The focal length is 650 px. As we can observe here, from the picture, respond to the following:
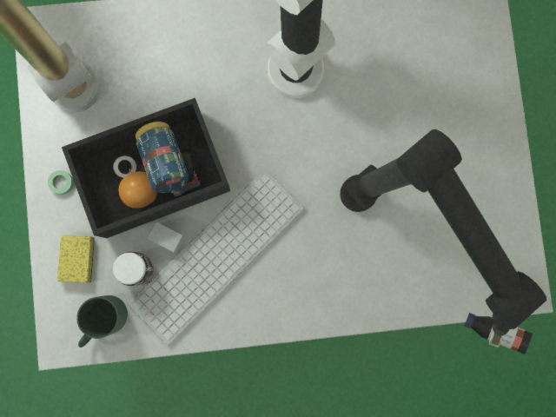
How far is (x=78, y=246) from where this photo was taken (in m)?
1.444

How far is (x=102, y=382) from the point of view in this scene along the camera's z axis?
2137 millimetres

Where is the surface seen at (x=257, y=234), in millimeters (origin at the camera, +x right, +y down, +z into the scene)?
(-46, 58, 1478)

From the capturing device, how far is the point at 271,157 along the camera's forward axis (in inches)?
59.59

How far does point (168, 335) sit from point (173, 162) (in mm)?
390

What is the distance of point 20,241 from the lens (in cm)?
217.2

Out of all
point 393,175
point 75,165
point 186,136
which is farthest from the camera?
point 186,136

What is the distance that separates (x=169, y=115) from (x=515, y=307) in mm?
806

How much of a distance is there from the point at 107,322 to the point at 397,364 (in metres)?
1.090

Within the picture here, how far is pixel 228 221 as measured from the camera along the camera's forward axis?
4.861 feet

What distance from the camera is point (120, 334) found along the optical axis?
1.463m

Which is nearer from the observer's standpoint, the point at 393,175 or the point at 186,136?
the point at 393,175

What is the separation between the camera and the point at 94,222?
4.480ft

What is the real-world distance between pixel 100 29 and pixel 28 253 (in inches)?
37.40

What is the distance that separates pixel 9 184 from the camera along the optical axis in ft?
7.181

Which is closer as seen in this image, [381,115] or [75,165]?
[75,165]

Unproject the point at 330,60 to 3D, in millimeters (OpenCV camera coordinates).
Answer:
(124, -349, 1541)

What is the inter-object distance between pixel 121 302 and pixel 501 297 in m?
0.815

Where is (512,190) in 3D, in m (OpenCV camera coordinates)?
(0.546, -0.042, 1.526)

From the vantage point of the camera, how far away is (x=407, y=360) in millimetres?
2179

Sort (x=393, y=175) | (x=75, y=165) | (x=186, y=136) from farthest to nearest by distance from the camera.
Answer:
(x=186, y=136) > (x=75, y=165) > (x=393, y=175)

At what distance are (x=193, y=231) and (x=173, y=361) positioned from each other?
0.815 m

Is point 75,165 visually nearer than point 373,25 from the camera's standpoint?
Yes
